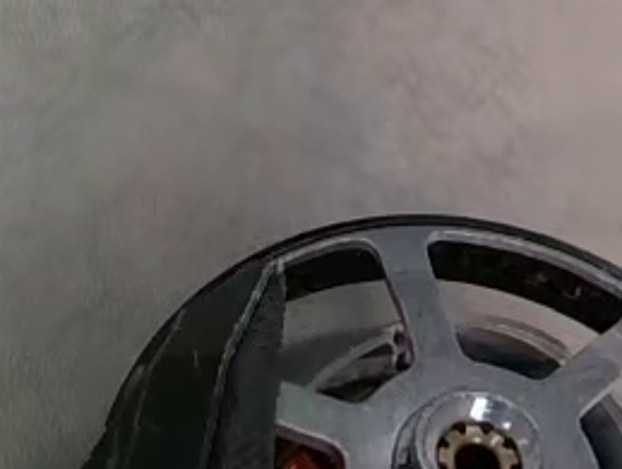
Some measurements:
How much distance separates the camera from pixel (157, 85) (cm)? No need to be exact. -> 14 cm.
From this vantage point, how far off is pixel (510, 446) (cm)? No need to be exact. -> 10 cm.
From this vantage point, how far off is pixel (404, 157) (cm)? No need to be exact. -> 17 cm.
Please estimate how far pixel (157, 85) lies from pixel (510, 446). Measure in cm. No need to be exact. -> 7 cm.
